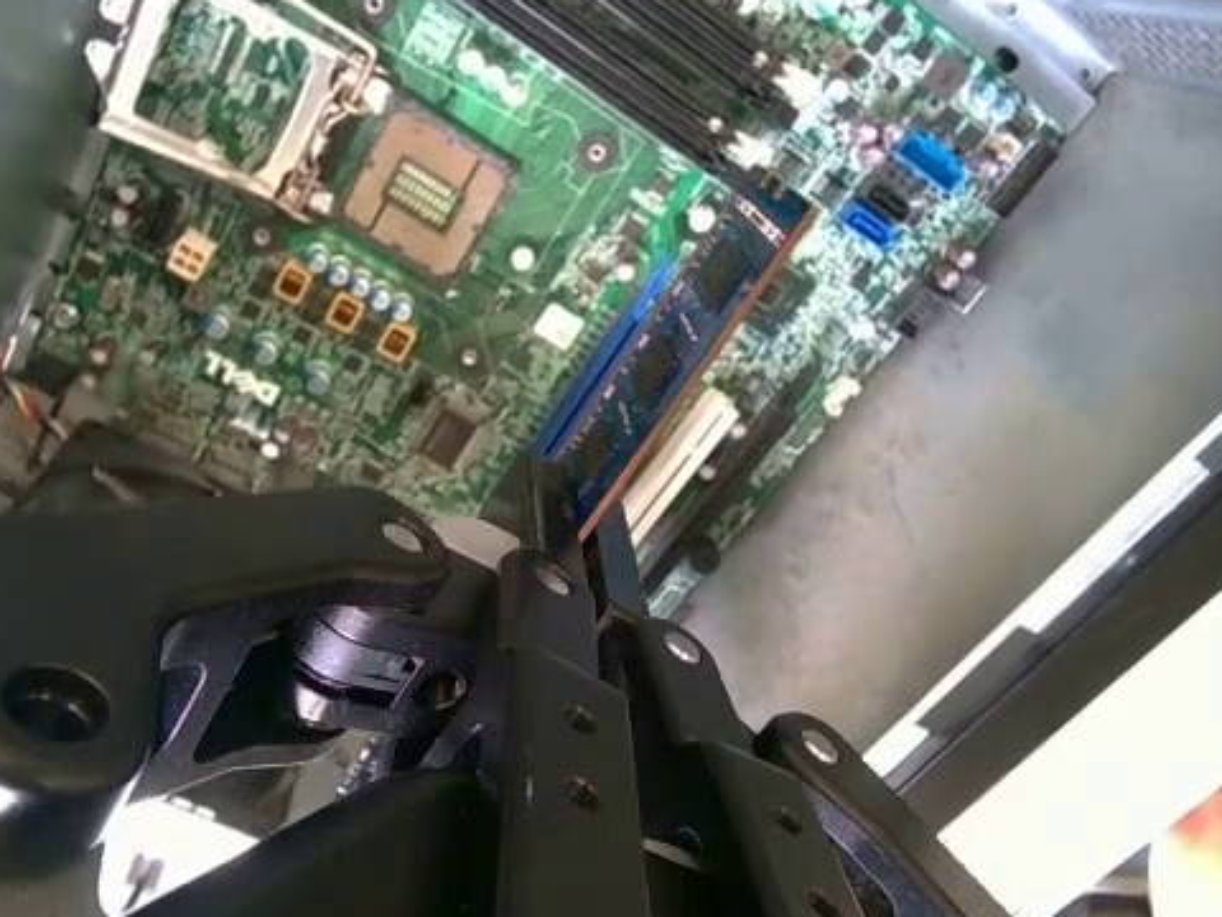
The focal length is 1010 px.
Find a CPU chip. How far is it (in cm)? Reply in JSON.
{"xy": [428, 189], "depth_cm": 30.5}
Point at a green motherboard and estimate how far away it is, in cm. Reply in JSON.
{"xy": [383, 329], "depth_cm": 32.9}
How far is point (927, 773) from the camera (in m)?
0.225
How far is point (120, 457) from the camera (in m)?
0.285
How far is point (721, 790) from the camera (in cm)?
9.2
